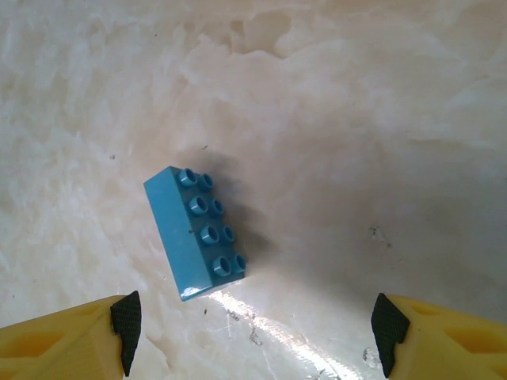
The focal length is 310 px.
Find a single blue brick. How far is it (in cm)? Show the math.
Location: (196, 233)
Opposite edges: (168, 167), (215, 286)
Apparent size = √((215 - 168)² + (286 - 167)²) = 128 px
Actual size ≈ 6.3 cm
Depth = focal length · actual size / apparent size = 310 · 6.3 / 128 = 15.3 cm
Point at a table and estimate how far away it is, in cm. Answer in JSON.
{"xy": [356, 119], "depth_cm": 15.0}
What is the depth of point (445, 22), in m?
0.138
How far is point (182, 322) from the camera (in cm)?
17.9
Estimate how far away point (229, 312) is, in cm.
16.7
